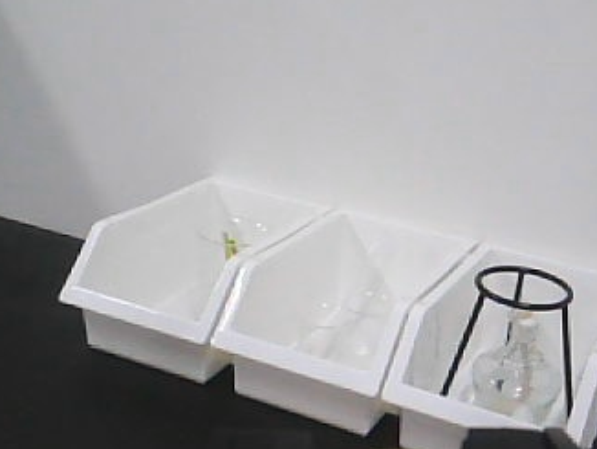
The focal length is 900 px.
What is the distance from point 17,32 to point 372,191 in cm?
46.9

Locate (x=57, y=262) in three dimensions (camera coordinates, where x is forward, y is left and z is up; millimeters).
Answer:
(1059, 271, -44)

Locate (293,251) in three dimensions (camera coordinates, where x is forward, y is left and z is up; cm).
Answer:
(85.1, 0.4, -2.6)

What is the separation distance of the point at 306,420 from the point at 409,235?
237mm

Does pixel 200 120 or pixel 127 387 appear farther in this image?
pixel 200 120

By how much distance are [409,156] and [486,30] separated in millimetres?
146

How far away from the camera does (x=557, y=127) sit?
81.4cm

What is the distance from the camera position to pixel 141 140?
3.447 ft

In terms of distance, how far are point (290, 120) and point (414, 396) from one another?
14.42 inches

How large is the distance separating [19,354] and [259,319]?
0.226 meters

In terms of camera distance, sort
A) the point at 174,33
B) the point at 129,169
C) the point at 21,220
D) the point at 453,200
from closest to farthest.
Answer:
the point at 453,200 → the point at 174,33 → the point at 129,169 → the point at 21,220

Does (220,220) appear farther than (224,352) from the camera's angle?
Yes

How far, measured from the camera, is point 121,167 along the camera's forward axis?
1.075 m

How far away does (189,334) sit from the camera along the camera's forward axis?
780 millimetres

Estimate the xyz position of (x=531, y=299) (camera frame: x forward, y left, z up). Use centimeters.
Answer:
(77.8, -20.5, -6.6)

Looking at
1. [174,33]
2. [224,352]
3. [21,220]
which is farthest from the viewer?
[21,220]

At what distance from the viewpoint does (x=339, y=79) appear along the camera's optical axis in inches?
35.73

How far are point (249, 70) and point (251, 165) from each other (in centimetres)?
10.2

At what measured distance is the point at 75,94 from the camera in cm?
107.6

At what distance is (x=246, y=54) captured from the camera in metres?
0.952

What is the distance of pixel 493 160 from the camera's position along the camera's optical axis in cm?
85.3

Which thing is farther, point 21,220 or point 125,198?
point 21,220

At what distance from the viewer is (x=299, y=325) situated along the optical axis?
878 millimetres
